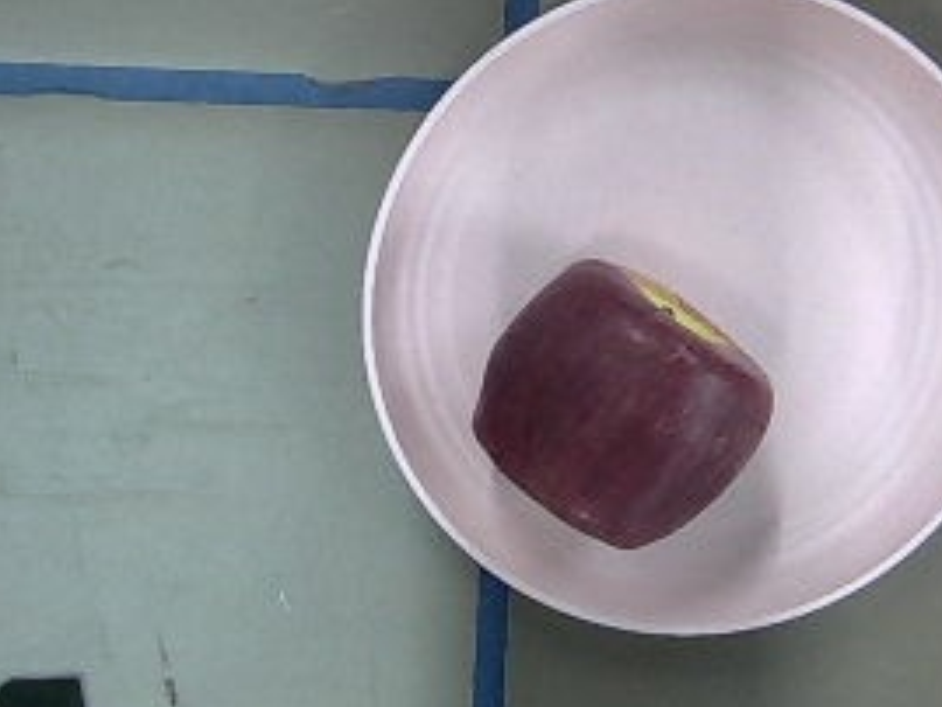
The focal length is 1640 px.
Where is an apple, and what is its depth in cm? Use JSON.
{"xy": [618, 404], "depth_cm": 42.8}
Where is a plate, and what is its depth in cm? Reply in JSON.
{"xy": [856, 225], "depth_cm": 49.8}
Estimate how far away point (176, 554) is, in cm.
51.4
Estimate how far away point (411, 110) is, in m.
0.491
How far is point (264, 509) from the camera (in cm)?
51.3
